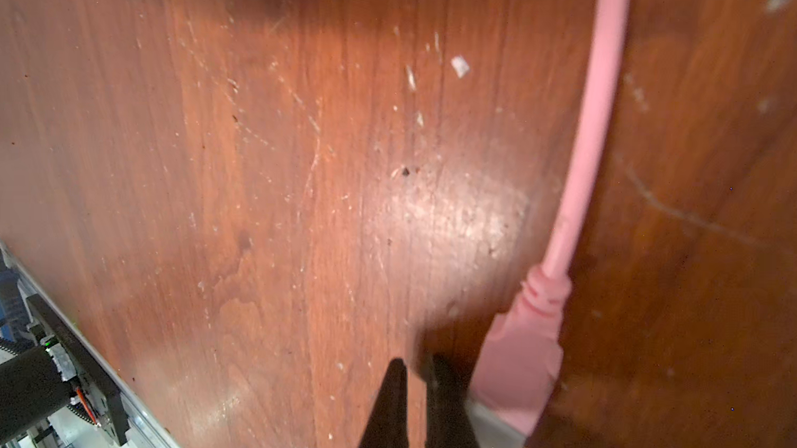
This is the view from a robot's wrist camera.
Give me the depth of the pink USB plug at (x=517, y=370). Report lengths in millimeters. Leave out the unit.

75

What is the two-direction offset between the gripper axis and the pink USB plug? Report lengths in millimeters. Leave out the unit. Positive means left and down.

-22, -19

